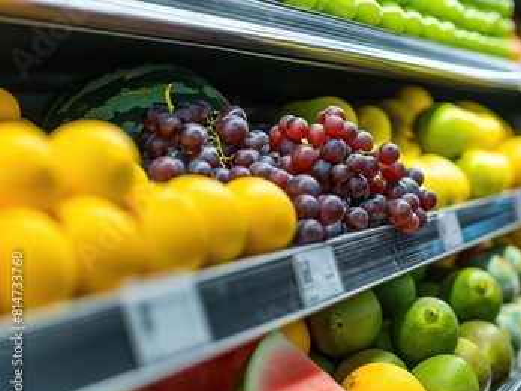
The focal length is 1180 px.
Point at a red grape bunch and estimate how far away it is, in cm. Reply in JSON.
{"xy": [294, 165], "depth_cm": 107.5}
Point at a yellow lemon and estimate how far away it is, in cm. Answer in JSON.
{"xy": [99, 240], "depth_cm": 82.0}
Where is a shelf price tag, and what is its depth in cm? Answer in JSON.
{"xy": [163, 318], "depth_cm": 81.8}
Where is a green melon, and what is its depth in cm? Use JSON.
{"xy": [128, 96], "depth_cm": 114.2}
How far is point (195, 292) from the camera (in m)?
0.844
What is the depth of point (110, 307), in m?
0.791
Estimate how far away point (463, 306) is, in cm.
140.3
